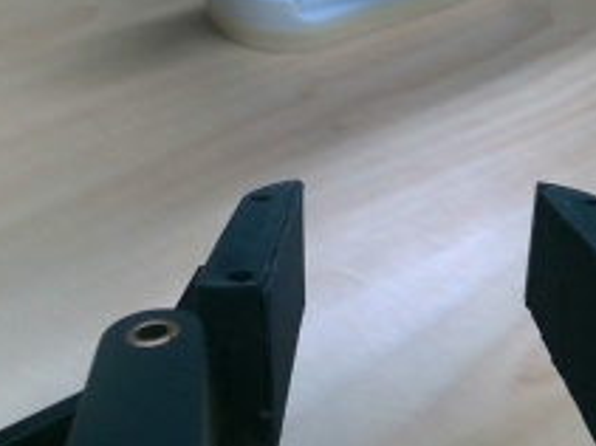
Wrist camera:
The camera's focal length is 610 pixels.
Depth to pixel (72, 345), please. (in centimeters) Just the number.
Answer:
16.4
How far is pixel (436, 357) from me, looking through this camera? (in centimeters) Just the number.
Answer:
16.3
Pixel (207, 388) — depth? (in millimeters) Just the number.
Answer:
62
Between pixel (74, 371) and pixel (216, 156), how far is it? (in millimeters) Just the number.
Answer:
81
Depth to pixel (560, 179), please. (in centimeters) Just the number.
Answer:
20.6
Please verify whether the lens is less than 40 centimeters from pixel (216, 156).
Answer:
Yes.
